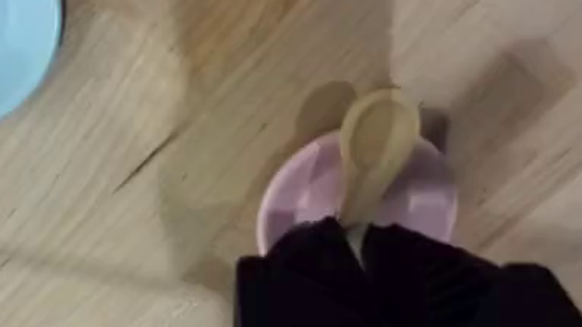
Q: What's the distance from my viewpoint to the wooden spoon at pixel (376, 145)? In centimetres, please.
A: 21.3
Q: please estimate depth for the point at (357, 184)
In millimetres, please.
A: 215
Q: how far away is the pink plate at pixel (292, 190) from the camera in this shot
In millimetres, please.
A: 208
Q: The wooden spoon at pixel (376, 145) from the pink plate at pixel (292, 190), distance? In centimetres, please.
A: 3.6
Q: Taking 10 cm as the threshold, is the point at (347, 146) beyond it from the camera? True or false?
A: True
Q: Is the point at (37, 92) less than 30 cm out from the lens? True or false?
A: True
